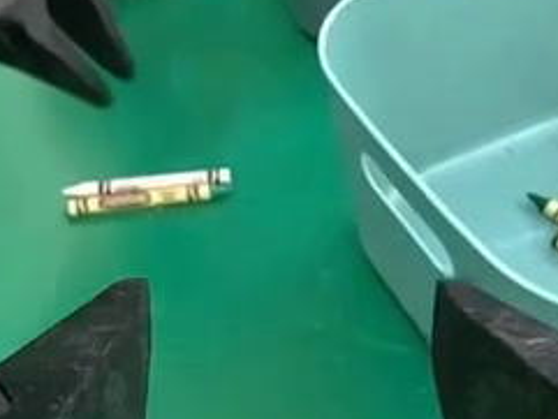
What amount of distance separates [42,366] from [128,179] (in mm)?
343

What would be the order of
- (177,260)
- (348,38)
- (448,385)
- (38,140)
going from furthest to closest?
1. (38,140)
2. (177,260)
3. (348,38)
4. (448,385)

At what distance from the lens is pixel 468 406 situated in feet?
0.31

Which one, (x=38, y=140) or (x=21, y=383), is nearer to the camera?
(x=21, y=383)

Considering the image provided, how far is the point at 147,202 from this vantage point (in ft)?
1.33

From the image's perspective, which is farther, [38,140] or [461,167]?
[38,140]

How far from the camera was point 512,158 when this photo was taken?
40.7cm

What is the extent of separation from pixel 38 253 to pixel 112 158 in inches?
2.94

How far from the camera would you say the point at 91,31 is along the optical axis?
0.37m

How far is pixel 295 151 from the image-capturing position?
428 mm

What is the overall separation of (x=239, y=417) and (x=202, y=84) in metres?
0.23

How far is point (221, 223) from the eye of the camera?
1.306 feet

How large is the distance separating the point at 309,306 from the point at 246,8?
0.829 feet

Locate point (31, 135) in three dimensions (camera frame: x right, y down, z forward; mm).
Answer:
(-153, -46, 455)

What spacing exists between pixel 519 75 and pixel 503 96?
0.043ft

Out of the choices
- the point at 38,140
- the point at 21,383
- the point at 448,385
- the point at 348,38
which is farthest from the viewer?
the point at 38,140

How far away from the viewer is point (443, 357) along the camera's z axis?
102 mm

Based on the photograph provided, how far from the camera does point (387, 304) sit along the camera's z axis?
35.8 centimetres

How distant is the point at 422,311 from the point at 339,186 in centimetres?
10.8

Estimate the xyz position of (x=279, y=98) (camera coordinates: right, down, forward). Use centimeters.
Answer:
(-0.1, -6.8, 46.0)

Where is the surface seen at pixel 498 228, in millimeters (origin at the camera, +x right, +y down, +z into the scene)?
(108, 9, 379)

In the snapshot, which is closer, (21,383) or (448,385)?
(21,383)

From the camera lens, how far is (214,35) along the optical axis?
0.51 meters
